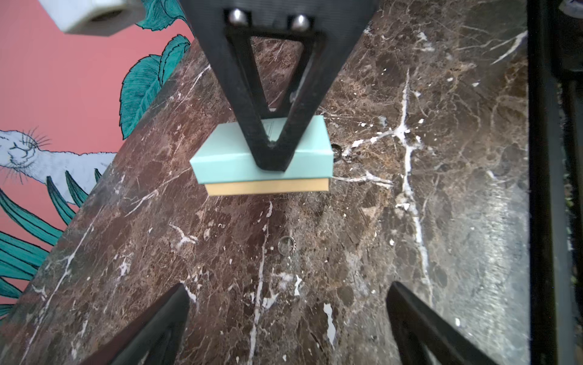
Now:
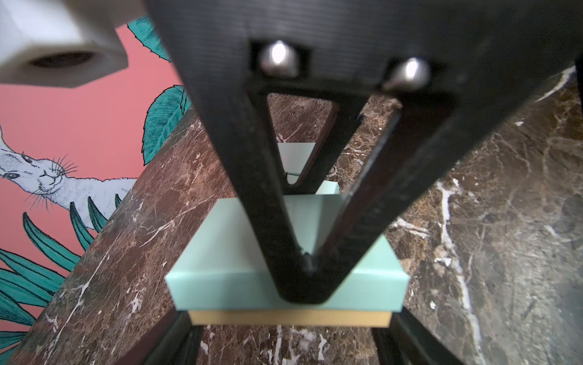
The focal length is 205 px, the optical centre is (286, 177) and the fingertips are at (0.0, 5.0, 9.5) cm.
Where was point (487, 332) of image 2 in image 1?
[433, 258]
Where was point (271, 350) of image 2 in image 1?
[254, 292]
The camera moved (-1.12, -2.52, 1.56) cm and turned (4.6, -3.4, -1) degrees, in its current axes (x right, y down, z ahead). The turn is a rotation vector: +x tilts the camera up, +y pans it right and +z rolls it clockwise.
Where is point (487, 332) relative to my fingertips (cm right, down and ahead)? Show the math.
Same point in image 1: (433, 258)
Lens distortion: small, but non-square pixels can throw off triangulation
Depth ≈ 16.1 cm
Right of the camera ≈ 15.8 cm
Down from the camera ≈ 11.4 cm
Offset = (right, down, depth) - fingertips = (15.8, 11.4, 16.1) - (0.0, 5.0, 9.5) = (15.8, 6.4, 6.6) cm
Between the fingers? no
